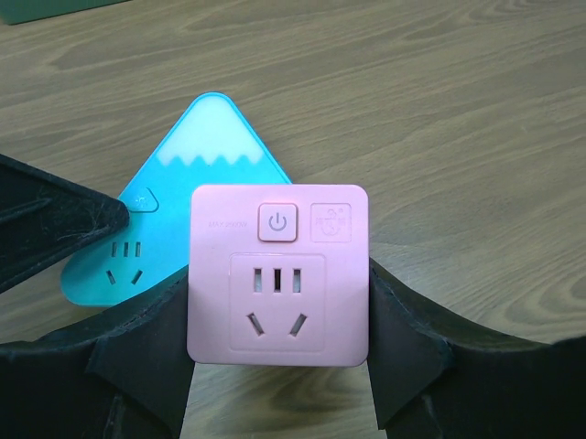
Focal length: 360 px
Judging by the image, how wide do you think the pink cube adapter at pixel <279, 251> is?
Around 6.0 cm

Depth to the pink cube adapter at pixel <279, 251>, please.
Around 11.9 cm

